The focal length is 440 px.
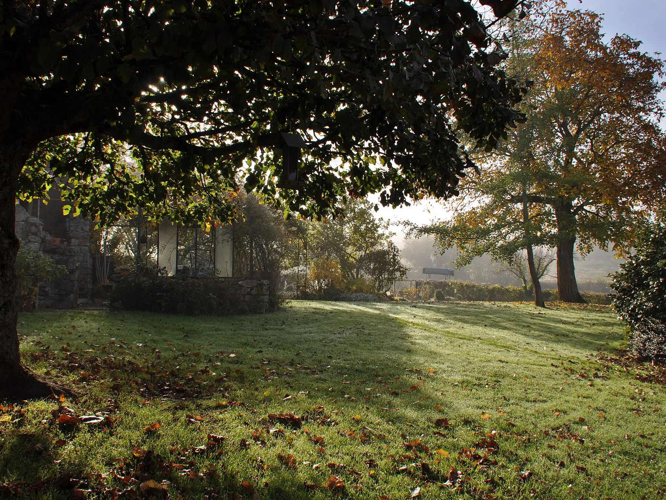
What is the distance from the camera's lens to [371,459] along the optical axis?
3.58 meters

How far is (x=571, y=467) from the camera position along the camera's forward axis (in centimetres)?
379

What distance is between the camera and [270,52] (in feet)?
8.98

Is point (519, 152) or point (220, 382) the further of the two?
point (519, 152)

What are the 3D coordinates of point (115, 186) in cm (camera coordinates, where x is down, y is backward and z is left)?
(-95, -652, 328)

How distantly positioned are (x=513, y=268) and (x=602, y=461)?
42.7m

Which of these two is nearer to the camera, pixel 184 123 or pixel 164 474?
pixel 164 474

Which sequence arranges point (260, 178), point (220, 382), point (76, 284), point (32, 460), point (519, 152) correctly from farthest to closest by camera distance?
point (519, 152) → point (76, 284) → point (260, 178) → point (220, 382) → point (32, 460)

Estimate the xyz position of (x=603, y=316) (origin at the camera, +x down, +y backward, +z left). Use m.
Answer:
(2.49, -16.43, -10.08)

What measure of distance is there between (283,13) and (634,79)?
20.1m

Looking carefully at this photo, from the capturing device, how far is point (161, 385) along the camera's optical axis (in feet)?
16.9

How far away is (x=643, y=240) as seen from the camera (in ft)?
32.7

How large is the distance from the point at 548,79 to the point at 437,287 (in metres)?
15.2

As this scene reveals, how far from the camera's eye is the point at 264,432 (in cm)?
389

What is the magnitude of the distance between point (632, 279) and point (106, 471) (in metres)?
10.7

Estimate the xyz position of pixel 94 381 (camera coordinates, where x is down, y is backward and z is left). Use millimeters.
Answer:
(1497, -4946, 2722)

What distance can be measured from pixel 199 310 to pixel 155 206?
17.5ft

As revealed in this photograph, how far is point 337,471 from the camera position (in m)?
3.32

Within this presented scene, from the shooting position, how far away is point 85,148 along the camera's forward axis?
5.87 metres

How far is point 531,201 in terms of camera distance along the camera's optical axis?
72.8ft

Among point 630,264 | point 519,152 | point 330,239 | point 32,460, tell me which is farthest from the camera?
point 330,239

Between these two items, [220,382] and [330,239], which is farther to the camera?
[330,239]

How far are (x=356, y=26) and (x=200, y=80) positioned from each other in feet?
6.73
